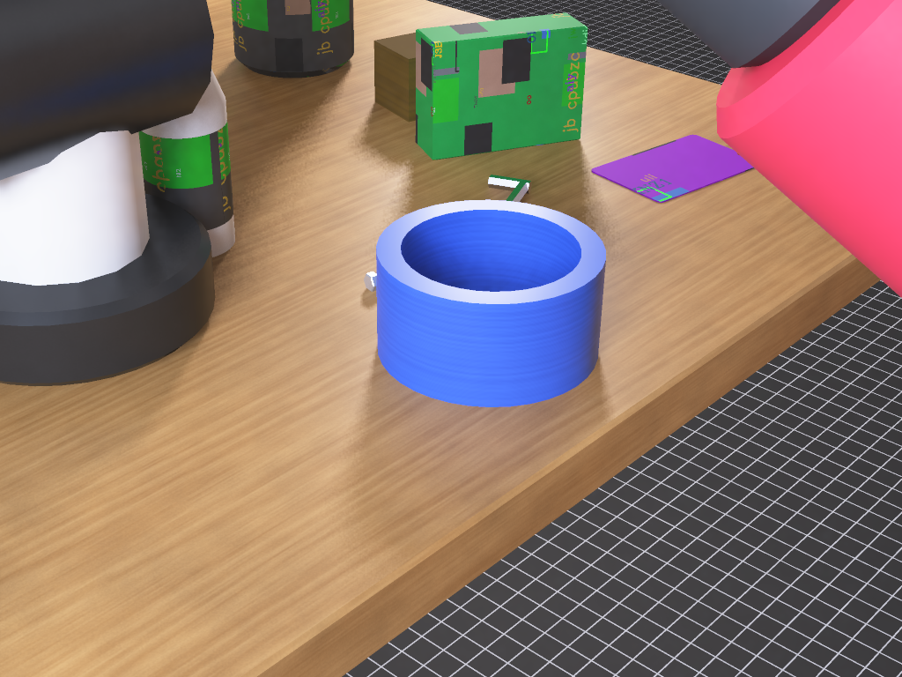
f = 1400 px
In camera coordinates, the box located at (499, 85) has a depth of 78.0 centimeters.
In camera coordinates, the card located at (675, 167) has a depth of 78.2 centimeters.
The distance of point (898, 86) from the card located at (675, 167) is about 55.8 centimeters.
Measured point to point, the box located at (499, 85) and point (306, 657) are 41.2 centimeters apart.
